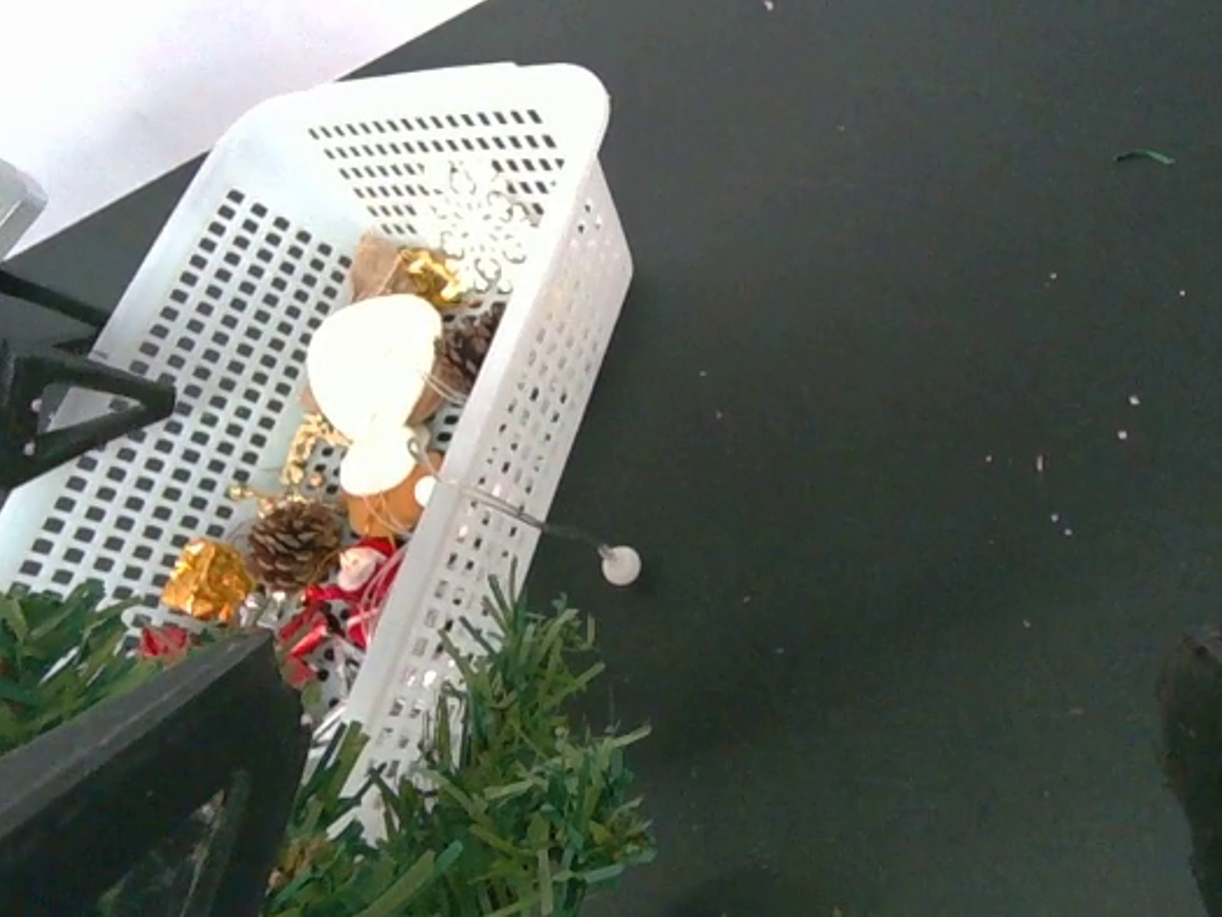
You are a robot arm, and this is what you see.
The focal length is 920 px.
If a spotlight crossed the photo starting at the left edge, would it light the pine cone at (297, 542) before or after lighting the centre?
before
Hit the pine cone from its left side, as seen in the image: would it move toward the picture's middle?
yes
